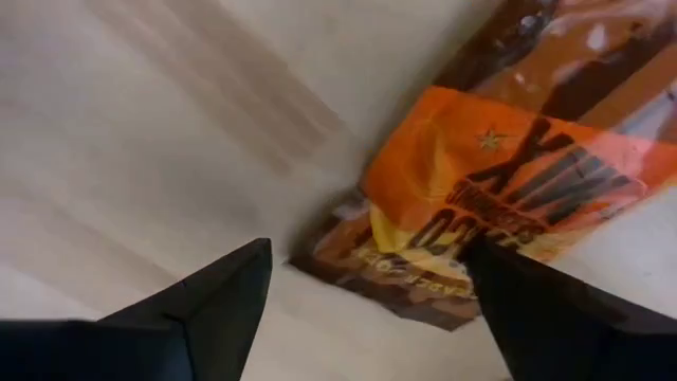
Prompt: How far to the left or right of where the gripper is pointing is the flat orange-brown printed packet at [508, 201]?
Response: Best guess: 3.5 centimeters right.

